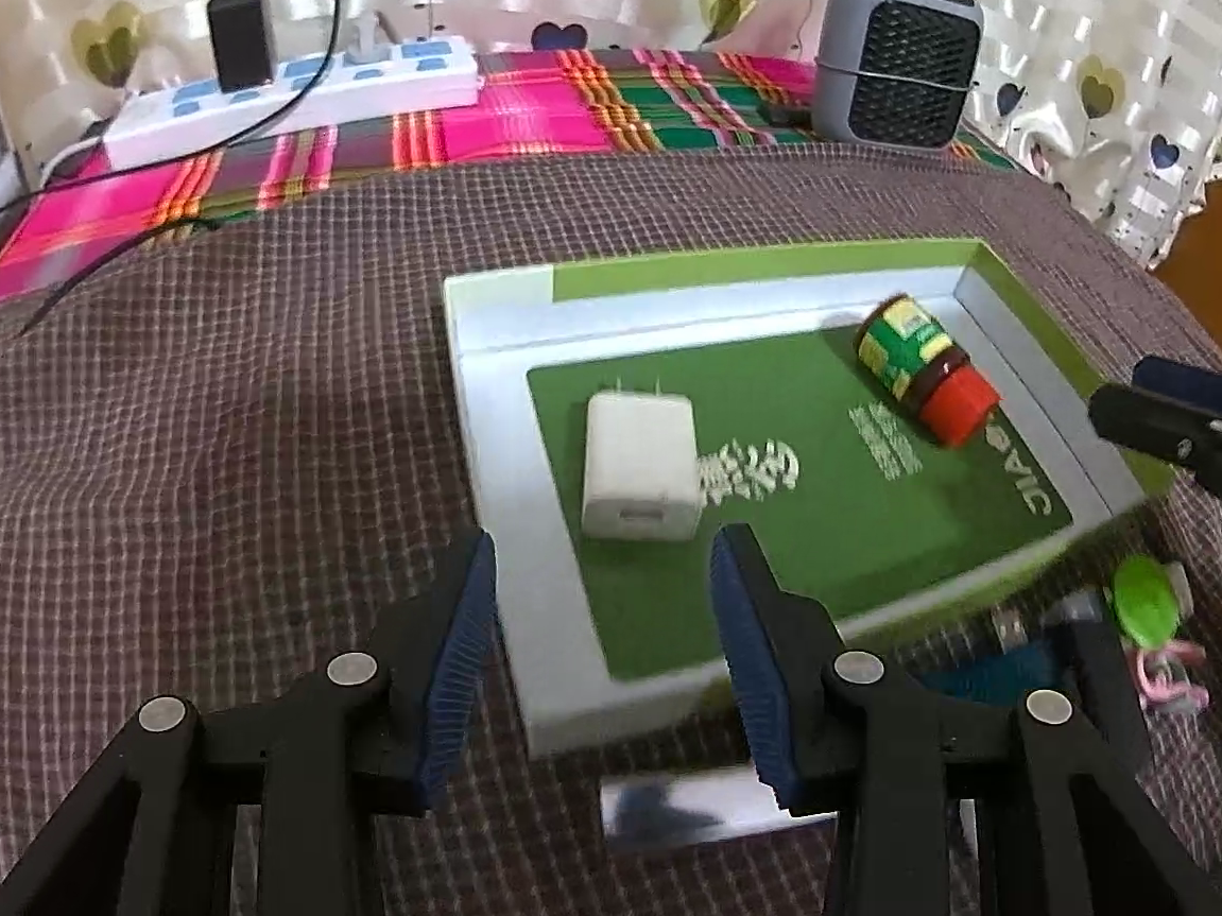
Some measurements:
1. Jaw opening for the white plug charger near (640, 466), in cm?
3.3 centimeters
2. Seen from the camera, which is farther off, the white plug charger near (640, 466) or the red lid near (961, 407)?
the red lid
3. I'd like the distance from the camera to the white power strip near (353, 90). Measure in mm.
360 millimeters
